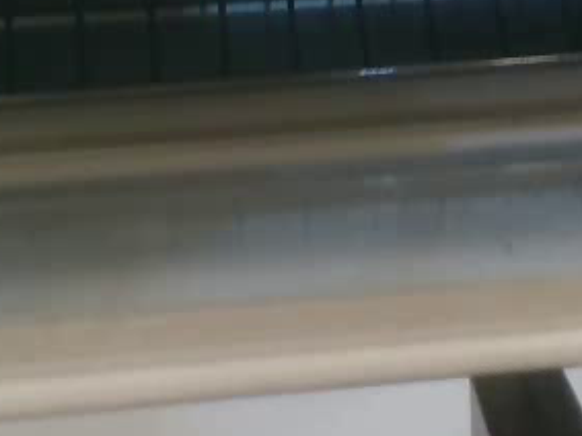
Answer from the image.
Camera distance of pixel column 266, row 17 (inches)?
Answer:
17.4 in
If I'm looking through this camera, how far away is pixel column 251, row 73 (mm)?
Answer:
432 mm
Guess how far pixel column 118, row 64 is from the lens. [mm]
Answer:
433 mm
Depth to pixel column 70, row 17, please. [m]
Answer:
0.439 m
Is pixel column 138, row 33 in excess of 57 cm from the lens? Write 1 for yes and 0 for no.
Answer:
0
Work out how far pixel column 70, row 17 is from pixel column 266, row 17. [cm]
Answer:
6.9 cm
